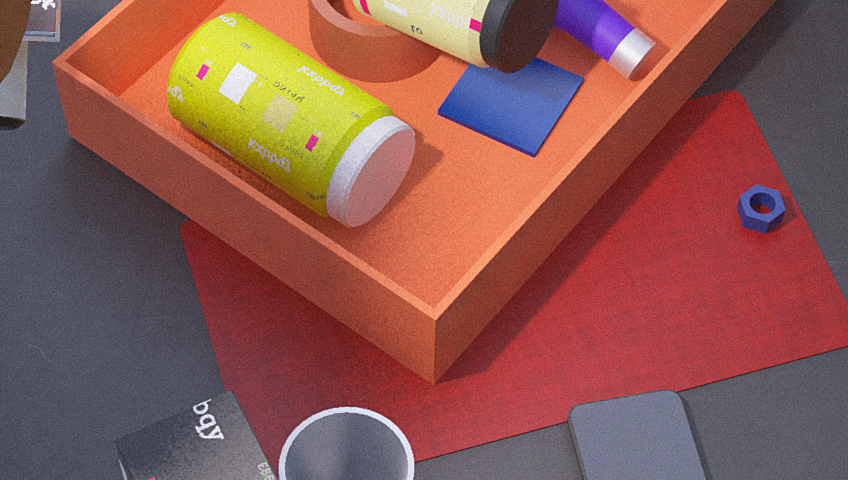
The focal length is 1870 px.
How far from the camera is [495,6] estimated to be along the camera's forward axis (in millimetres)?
1116

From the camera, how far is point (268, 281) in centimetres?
115.6

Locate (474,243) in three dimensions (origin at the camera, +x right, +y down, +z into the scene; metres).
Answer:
(0.032, 0.002, 1.170)

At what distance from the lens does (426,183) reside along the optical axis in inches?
47.05

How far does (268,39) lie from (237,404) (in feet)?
1.073

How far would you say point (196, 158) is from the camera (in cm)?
111.5

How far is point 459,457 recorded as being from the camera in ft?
3.584

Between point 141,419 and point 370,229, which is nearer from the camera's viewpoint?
point 141,419

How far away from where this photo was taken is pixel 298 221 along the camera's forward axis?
1.091 m

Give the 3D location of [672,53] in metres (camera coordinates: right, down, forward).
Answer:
(0.155, -0.116, 1.164)

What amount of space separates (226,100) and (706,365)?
0.334m

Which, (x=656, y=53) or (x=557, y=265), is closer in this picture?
(x=557, y=265)

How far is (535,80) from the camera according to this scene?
1237mm

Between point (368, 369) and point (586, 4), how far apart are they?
291mm

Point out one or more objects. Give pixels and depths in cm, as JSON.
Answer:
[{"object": "nut", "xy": [765, 200], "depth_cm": 118.8}]

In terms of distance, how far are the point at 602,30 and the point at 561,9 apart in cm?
3.0

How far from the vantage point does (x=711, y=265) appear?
1167 millimetres

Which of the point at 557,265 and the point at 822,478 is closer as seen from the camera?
the point at 822,478
